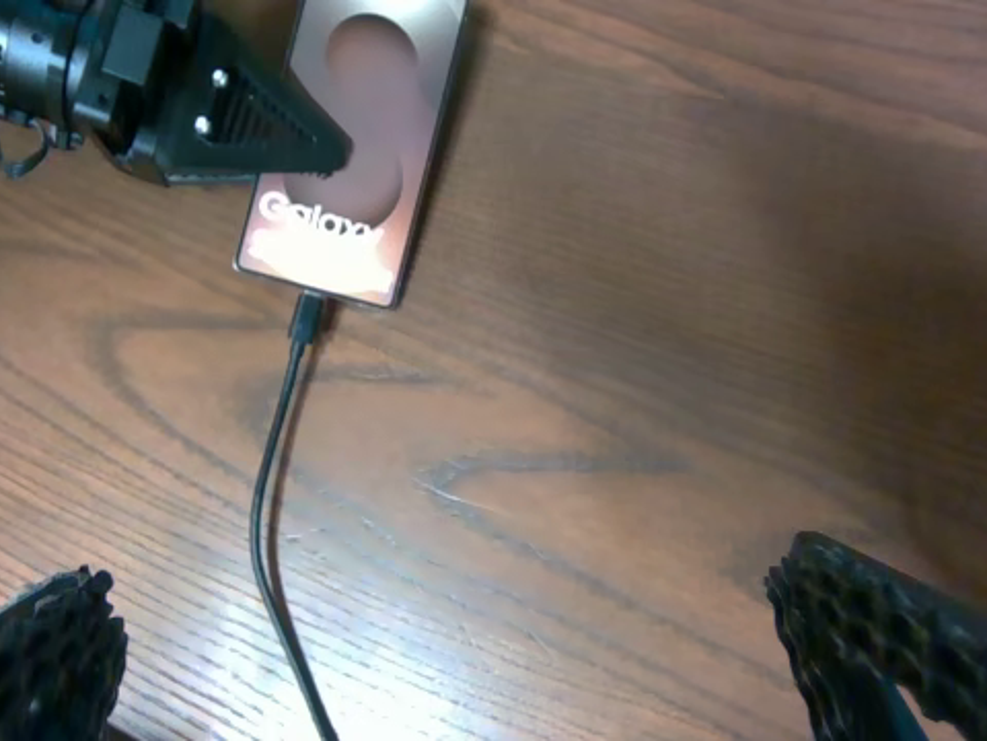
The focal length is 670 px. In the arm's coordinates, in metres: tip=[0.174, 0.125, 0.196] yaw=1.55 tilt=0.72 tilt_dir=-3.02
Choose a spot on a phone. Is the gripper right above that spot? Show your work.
Phone: pixel (375, 48)
Going straight down, the gripper lands at: (483, 578)
Gap right in the picture: about -0.046 m
Gap up in the picture: about 0.251 m
Picture right, in the arm's axes = (cos(yaw), sin(yaw)) = (cos(1.55), sin(1.55)) = (0.021, 1.000)
Picture up, in the arm's axes = (-sin(yaw), cos(yaw)) = (-1.000, 0.021)
Move = gap right * picture right + gap up * picture up = -0.046 * (0.021, 1.000) + 0.251 * (-1.000, 0.021) = (-0.252, -0.041) m
Goal = tip + move = (0.174, 0.125) + (-0.252, -0.041) = (-0.078, 0.084) m
Distance to move = sqrt((-0.252)^2 + (-0.041)^2) = 0.255 m
Lined up (within 0.02 m)? 0.255 >= 0.02, so no
